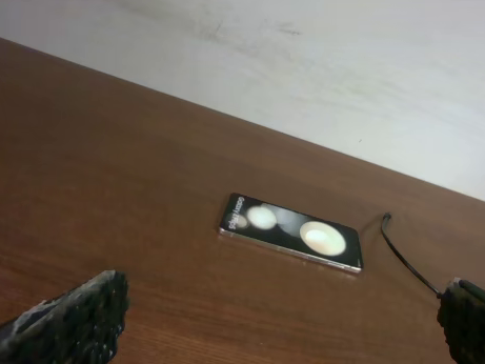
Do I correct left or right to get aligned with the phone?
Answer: right
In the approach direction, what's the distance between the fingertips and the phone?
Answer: approximately 250 mm
